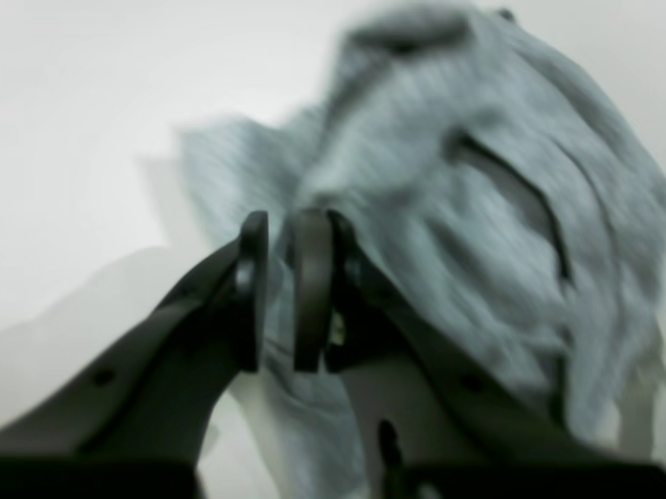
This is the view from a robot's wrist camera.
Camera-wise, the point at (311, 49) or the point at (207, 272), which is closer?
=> The point at (207, 272)
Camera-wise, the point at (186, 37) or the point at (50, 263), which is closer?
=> The point at (50, 263)
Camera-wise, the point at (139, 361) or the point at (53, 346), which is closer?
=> The point at (139, 361)
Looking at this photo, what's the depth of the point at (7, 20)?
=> 12.4 centimetres
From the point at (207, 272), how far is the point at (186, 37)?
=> 11.8 centimetres
